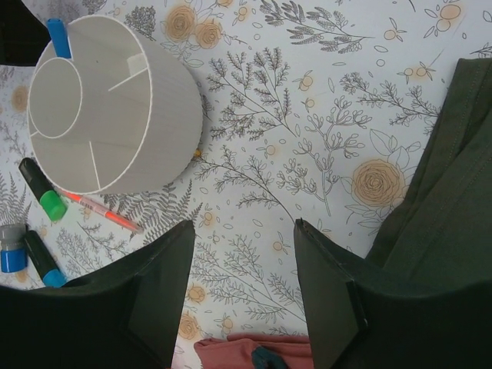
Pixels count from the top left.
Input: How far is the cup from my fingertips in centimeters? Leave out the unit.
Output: 16.2
